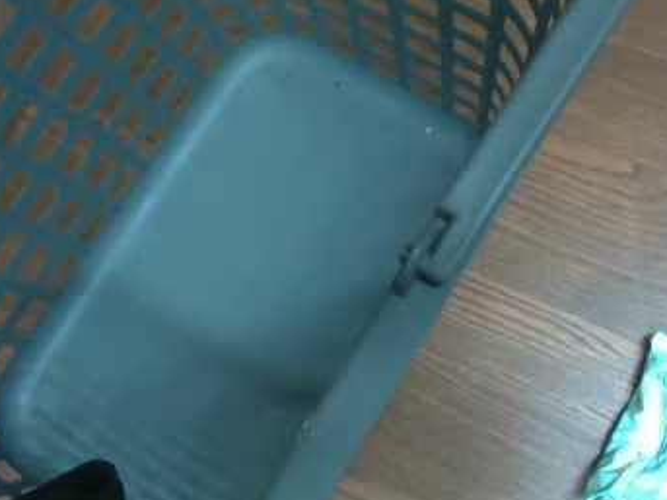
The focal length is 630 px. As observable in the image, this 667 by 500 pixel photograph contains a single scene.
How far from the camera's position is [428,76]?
43.0 cm

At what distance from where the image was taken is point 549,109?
7.06 inches

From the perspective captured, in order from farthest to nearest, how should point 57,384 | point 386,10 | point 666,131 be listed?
point 57,384 → point 666,131 → point 386,10

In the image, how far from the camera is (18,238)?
1.422 ft

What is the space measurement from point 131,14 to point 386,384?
1.056 feet

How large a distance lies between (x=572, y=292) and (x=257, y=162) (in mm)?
251

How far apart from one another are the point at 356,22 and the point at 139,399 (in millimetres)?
301

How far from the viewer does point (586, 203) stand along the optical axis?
1.450 feet

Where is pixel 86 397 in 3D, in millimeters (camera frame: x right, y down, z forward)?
(-173, 106, 481)

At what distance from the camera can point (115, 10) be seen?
401 mm

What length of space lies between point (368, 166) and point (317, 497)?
1.062 ft

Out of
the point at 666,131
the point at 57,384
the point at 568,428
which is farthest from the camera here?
the point at 57,384

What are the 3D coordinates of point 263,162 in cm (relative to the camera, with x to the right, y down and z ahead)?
(-5.0, -6.5, 48.9)

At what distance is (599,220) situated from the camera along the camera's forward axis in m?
0.437

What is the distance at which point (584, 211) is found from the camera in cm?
44.1

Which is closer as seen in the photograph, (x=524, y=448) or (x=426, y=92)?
(x=524, y=448)

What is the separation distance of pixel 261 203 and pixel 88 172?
0.113 meters

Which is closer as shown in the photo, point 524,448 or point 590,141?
point 524,448

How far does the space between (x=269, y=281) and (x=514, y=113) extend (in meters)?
0.310

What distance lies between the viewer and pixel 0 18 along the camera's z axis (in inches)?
14.00

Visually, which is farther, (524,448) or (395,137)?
(395,137)

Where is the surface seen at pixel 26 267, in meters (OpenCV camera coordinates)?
(-0.196, 0.012, 0.449)

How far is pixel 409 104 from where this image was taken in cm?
46.8
